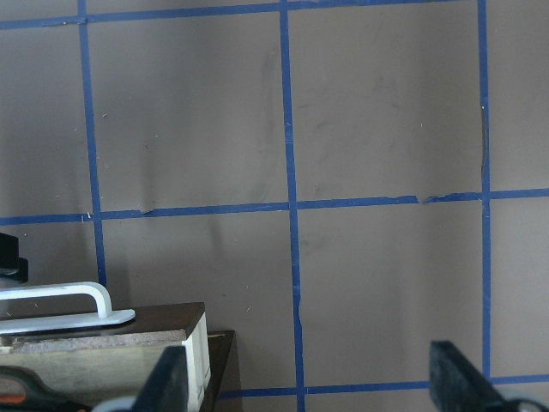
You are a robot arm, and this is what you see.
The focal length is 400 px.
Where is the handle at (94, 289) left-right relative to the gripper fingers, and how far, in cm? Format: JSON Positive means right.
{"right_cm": -18.6}
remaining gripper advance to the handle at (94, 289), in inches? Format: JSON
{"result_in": 8.3}
